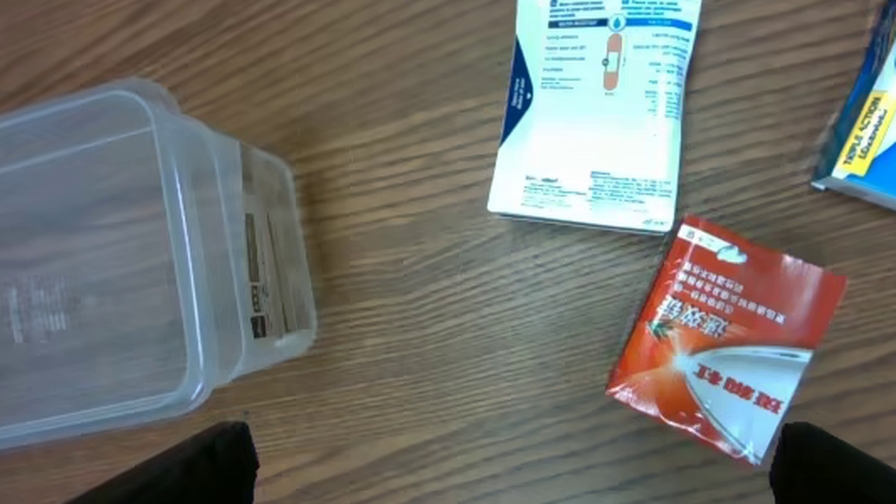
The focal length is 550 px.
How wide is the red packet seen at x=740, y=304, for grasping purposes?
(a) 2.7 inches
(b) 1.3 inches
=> (a)
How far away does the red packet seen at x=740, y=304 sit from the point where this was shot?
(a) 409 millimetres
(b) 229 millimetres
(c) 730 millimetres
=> (b)
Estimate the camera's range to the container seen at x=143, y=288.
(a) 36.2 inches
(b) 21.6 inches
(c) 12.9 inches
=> (c)
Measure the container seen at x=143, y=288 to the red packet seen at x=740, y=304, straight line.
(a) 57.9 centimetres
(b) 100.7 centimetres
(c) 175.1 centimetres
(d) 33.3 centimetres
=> (d)
